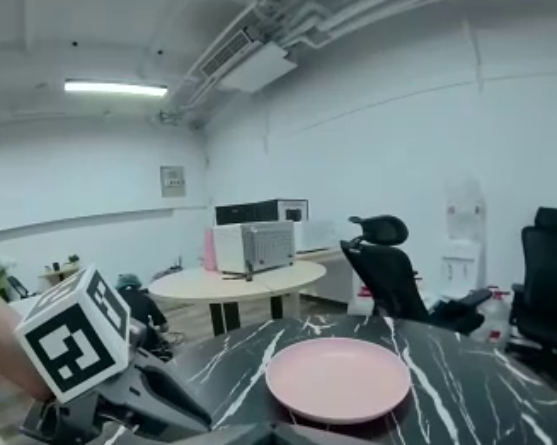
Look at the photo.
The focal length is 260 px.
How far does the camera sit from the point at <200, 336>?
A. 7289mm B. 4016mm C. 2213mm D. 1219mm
C
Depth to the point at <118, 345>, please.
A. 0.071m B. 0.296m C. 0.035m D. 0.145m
D
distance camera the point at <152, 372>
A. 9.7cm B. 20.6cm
B
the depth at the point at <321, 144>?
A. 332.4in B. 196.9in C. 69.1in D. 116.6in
D
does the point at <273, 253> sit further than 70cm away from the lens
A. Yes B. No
A
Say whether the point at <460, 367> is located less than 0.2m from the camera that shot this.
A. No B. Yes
A
